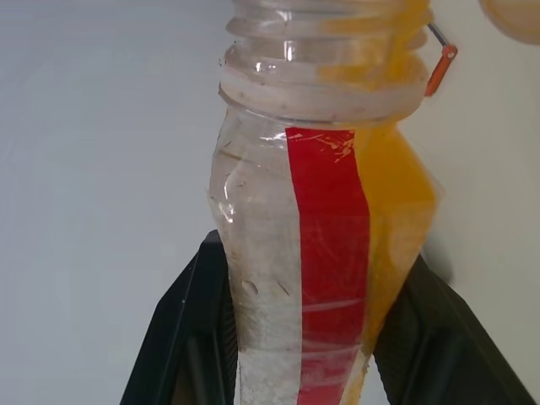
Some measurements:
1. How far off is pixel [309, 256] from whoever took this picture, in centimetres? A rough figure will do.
6 cm
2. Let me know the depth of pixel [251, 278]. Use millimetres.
67 mm
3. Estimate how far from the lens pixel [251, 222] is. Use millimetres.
62 mm
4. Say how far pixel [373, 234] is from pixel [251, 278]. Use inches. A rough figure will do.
1 in
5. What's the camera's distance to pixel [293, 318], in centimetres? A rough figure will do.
7 cm
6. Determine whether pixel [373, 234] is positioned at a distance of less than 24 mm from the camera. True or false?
false
